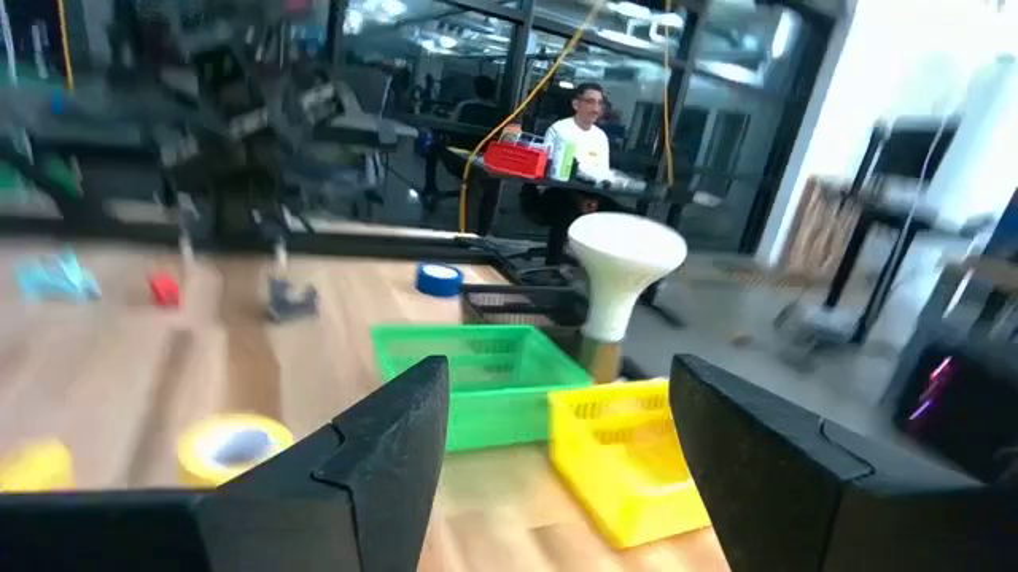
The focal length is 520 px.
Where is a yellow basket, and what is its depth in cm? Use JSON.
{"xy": [613, 428], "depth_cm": 40.7}
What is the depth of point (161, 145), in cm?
49.2
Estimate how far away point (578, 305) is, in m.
0.617
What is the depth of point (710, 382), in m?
0.090
